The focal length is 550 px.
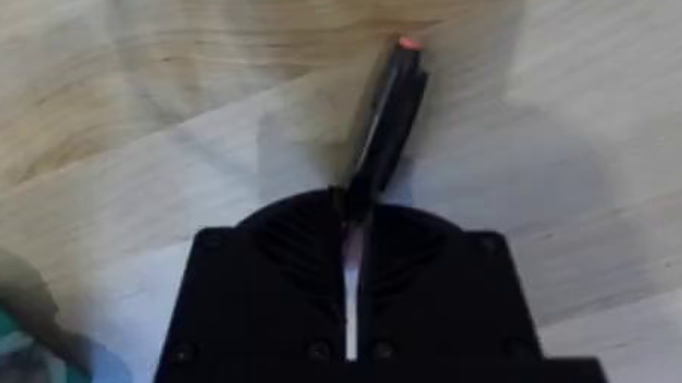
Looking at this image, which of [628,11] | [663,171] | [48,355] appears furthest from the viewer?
[48,355]

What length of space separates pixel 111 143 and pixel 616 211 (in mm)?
193

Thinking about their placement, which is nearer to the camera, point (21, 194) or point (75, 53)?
point (75, 53)

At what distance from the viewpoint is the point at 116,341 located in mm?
248

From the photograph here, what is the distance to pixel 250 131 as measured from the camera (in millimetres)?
201

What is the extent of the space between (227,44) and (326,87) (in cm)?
3.7

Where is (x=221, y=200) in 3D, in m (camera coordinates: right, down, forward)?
(-0.046, 0.003, 0.214)

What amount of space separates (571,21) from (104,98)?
0.540 feet

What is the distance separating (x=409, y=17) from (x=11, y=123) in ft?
0.491

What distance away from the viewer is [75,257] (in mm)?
229

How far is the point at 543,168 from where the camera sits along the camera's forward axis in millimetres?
204

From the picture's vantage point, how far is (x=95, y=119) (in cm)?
20.1

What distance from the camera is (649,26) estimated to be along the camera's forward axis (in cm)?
18.0

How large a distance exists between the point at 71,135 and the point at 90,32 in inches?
1.61

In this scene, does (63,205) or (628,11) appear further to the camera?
(63,205)

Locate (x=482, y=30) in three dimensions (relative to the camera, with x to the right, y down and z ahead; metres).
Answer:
(0.048, -0.054, 0.182)

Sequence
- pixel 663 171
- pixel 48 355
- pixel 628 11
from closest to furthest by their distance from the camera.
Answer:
pixel 628 11
pixel 663 171
pixel 48 355

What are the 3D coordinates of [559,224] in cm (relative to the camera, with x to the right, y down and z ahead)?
(8.5, 1.3, 21.5)

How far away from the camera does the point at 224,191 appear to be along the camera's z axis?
0.213 metres

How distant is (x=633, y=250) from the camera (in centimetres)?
21.9

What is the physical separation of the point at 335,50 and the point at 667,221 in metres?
0.144

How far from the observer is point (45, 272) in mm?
232
